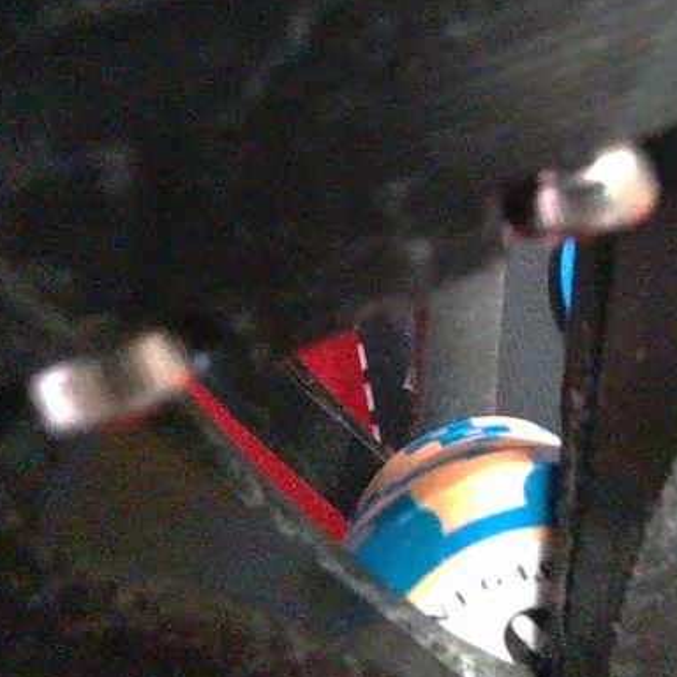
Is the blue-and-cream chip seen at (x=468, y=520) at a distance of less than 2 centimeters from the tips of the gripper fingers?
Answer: No
